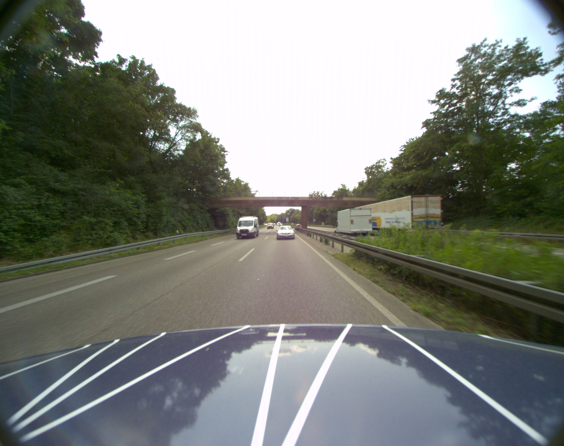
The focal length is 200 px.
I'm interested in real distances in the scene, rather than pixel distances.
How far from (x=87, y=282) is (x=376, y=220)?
1821cm

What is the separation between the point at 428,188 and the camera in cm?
2666

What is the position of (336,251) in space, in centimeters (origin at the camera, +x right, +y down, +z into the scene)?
(301, 151, 1123)

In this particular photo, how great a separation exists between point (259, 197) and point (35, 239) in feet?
84.8

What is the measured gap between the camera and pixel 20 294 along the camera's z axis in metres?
5.31

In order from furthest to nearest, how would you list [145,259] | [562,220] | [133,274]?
1. [562,220]
2. [145,259]
3. [133,274]

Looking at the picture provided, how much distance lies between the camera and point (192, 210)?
87.9ft

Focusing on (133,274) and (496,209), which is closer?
(133,274)

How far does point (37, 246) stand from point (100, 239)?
3.18m

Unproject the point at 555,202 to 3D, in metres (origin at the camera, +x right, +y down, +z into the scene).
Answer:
(20.64, -1.69, 15.02)

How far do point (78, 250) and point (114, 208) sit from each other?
389 centimetres

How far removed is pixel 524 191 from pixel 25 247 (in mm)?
33992

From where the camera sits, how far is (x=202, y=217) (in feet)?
92.1

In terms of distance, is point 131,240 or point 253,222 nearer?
point 131,240

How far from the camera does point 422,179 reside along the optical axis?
77.9 feet

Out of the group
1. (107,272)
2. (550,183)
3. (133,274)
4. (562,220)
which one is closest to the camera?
(133,274)

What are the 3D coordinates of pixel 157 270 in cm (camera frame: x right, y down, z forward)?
(-492, 176, 775)

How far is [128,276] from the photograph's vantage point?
22.8 ft

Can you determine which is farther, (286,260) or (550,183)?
(550,183)

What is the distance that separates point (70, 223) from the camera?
11.1 metres

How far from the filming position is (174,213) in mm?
22896

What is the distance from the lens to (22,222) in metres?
8.85

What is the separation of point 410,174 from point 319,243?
20.3 m
